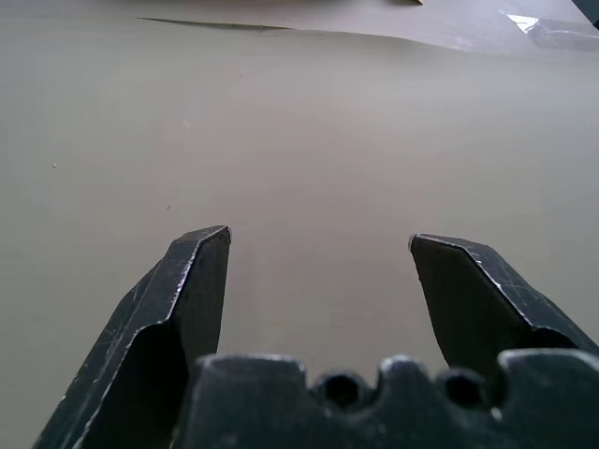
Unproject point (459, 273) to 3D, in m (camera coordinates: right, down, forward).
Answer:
(0.035, 0.010, 0.078)

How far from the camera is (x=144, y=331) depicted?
58mm

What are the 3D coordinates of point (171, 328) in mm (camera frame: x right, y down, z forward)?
(-20, 17, 60)

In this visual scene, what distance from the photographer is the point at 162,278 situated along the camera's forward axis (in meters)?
0.066

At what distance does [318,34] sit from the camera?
0.251m

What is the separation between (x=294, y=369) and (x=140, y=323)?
0.084 feet

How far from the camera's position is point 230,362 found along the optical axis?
54mm

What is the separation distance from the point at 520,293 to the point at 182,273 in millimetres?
61

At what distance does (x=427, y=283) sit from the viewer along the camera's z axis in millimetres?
94

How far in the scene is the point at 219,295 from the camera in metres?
0.084

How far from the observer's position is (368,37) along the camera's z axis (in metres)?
0.260

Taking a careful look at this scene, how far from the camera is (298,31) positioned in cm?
24.8

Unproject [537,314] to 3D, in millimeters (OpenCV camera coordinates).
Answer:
(41, 15, 61)

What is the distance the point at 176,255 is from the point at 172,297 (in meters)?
0.011

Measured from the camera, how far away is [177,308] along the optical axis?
2.43 inches

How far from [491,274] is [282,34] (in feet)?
0.737
